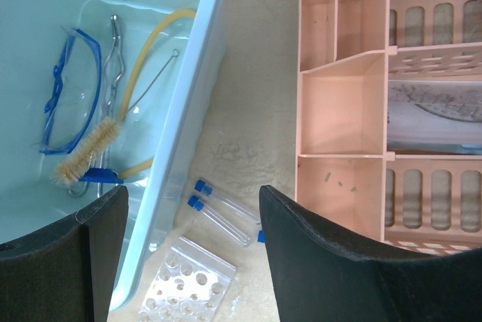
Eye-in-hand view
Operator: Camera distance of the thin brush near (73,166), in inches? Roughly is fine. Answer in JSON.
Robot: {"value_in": 13}
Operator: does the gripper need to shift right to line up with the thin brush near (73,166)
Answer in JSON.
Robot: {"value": false}
